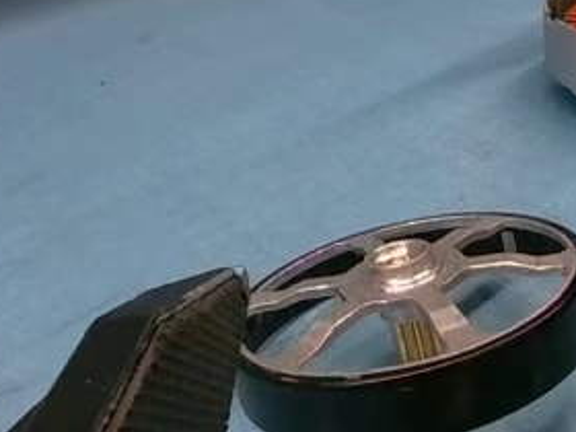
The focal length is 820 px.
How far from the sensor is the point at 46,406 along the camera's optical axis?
0.254ft

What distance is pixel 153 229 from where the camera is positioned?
0.264m

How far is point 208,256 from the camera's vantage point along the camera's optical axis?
0.247m

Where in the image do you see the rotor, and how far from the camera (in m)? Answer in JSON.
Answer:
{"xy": [416, 330], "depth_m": 0.162}

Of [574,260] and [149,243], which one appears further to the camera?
[149,243]

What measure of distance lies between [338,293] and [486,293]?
1.56 inches

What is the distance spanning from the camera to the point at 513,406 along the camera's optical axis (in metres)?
0.146

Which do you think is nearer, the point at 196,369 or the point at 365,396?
the point at 196,369

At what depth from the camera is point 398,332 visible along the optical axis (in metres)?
0.166

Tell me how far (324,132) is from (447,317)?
15.1 centimetres

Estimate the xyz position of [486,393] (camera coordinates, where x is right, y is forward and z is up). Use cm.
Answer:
(3.6, 14.5, -3.3)

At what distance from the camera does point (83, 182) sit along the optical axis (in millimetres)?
297

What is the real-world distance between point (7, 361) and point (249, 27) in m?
0.235

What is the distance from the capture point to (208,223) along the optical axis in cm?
26.2

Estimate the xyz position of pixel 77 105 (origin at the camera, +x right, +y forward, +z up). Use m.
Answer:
(-0.087, 0.358, 0.046)

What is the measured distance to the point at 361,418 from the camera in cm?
14.9

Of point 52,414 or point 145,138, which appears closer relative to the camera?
point 52,414

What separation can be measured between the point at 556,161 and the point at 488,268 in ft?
0.322
